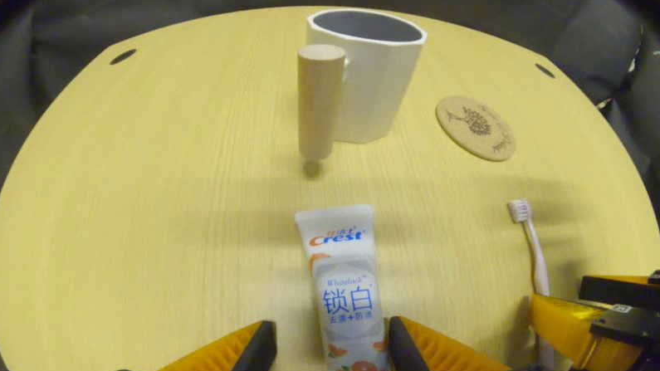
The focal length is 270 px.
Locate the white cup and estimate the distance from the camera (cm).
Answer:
[369, 82], 15.9 cm

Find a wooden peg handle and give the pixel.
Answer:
(320, 101)

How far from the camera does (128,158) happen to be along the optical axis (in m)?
0.197

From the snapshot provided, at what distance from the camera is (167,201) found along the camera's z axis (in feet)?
0.572

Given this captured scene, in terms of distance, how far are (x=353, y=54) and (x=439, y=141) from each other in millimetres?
131

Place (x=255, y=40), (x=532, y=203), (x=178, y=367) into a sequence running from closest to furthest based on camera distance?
(x=178, y=367), (x=532, y=203), (x=255, y=40)

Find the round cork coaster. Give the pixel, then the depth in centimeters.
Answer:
(476, 128), 24.1 centimeters

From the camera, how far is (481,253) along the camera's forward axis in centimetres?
16.9

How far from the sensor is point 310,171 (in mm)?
197

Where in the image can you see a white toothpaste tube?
(347, 313)

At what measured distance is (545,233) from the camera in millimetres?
181

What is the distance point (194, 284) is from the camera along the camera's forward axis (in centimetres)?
14.2

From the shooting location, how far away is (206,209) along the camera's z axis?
17.3 cm

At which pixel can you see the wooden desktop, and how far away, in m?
(145,202), 0.172 m

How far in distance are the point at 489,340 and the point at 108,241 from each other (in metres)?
0.305

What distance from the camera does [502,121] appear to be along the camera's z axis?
0.256m

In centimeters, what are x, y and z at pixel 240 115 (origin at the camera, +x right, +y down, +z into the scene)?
(-8.3, -7.5, 22.8)

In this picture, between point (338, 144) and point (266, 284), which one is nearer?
point (266, 284)

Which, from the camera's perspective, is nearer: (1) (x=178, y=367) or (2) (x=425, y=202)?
(1) (x=178, y=367)

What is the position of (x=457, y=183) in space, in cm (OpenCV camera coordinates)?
(10.6, -0.4, 20.2)

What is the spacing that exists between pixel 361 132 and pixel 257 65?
18.1cm

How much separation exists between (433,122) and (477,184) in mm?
84
